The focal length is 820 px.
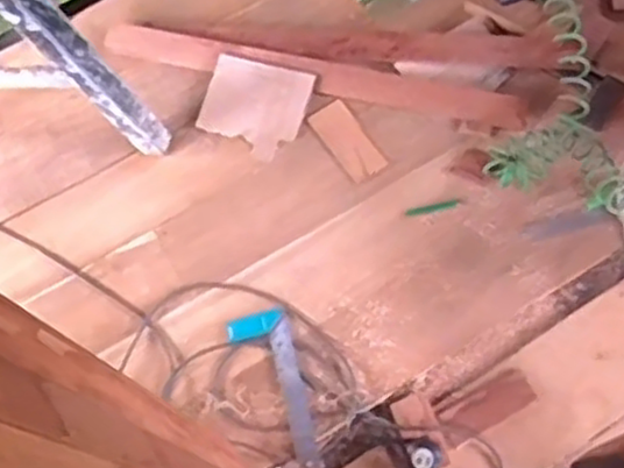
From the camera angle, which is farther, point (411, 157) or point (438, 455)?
point (411, 157)

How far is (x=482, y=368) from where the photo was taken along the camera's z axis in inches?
56.70

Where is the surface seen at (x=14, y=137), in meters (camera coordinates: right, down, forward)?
(-0.614, -0.200, 1.763)

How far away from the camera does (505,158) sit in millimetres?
1566

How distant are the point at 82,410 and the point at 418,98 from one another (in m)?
1.118

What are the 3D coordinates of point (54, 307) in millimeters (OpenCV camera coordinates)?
(-474, 136, 1572)

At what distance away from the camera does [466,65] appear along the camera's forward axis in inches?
65.67

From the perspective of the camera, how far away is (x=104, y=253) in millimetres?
1671

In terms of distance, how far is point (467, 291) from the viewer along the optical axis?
1.524m

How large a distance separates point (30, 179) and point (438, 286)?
85.8 centimetres

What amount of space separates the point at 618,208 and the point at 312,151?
2.052 ft

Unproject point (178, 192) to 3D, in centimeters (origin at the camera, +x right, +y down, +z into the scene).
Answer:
(-26.6, -8.3, 167.9)

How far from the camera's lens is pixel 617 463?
761 mm

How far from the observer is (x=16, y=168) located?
1738 millimetres

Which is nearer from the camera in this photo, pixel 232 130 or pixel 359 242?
pixel 359 242

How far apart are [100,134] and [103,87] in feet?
1.094

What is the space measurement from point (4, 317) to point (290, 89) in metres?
1.125

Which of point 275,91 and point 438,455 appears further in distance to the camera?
point 275,91

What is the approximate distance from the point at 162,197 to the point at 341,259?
1.293 ft

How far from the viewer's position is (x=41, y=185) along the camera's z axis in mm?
1728

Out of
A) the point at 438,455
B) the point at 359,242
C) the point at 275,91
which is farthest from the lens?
the point at 275,91

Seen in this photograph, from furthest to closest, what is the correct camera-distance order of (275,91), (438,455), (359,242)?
(275,91), (359,242), (438,455)

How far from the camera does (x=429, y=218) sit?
154.4cm
